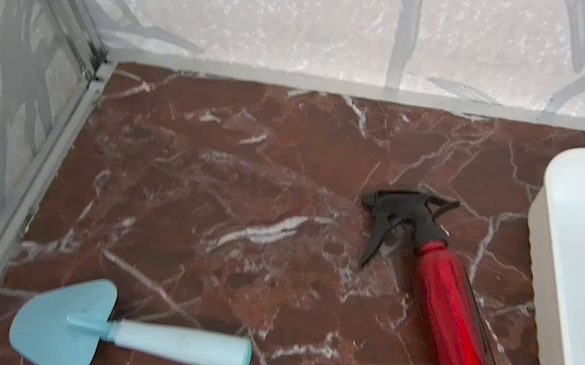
The depth of the light-blue trowel @ <97, 332> is 32.5 cm.
As far as I can tell, the spot at pixel <270, 119> is 47.9 cm from the camera.
Looking through the camera, the spot at pixel <132, 234> is about 40.1 cm away.
The estimated depth of the spot at pixel <184, 153> from the camera is 45.3 cm.
Of the spot at pixel <240, 350> and the spot at pixel <7, 172>, the one nearer the lens is the spot at pixel <240, 350>.
